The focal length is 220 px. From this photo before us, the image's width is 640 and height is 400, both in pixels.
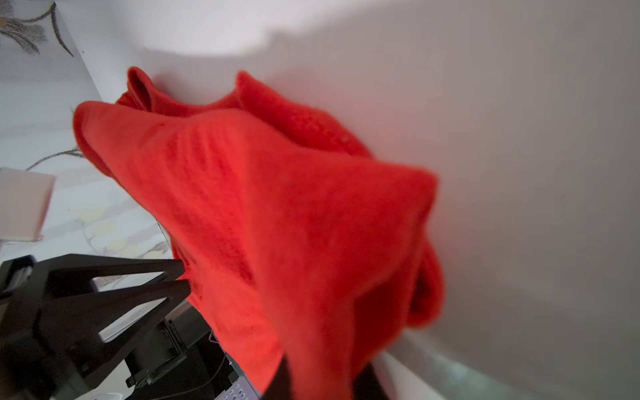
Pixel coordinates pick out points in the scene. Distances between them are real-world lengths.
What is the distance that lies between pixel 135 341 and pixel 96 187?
21.64 inches

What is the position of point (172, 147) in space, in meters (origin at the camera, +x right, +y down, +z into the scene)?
(-0.060, -0.018, 0.090)

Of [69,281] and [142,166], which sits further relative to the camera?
[69,281]

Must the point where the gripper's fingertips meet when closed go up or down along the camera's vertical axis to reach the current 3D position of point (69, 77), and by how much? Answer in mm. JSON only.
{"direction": "up", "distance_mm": 269}

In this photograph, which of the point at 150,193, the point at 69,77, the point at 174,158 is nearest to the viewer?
the point at 174,158

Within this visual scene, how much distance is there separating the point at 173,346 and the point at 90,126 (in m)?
0.45

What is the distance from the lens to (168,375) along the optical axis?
414 millimetres

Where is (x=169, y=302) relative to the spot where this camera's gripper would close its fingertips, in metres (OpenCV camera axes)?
(-0.133, 0.035, 0.100)

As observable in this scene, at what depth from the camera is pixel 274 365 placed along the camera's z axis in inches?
5.53

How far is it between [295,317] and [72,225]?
74.6cm

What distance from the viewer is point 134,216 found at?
618mm

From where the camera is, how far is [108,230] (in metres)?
0.59

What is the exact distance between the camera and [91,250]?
0.58 m

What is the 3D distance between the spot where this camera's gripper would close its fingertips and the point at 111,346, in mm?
183

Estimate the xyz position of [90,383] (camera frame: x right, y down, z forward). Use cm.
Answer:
(-16.0, 12.0, 15.5)

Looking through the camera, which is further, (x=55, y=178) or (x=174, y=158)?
(x=55, y=178)

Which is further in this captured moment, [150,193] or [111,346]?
[111,346]

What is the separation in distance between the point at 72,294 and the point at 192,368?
363mm

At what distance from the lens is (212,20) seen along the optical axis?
0.07 meters

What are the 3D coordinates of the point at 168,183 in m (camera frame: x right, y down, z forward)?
(-0.070, -0.006, 0.103)

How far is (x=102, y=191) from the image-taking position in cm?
54.8

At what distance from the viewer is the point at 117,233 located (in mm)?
606

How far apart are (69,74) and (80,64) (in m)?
0.03

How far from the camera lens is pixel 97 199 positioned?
0.55m

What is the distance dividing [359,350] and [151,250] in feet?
2.71

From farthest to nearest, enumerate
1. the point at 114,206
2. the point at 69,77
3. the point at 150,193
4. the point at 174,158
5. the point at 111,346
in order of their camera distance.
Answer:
1. the point at 114,206
2. the point at 69,77
3. the point at 111,346
4. the point at 150,193
5. the point at 174,158
